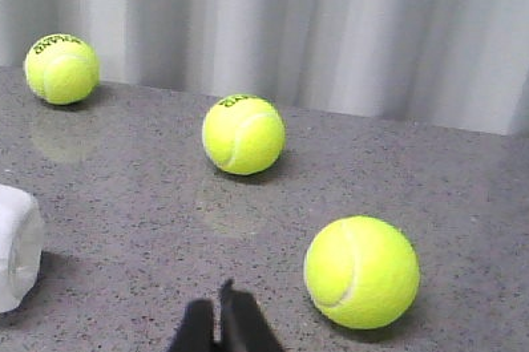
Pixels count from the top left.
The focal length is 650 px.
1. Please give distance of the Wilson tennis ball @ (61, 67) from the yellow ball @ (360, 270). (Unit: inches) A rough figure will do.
roughly 14 inches
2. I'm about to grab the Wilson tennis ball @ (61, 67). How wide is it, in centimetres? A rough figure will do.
roughly 7 centimetres
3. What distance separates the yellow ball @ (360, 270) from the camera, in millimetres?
roughly 369 millimetres
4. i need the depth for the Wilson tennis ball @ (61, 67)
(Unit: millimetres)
roughly 599 millimetres
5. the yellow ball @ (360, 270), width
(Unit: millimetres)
roughly 66 millimetres
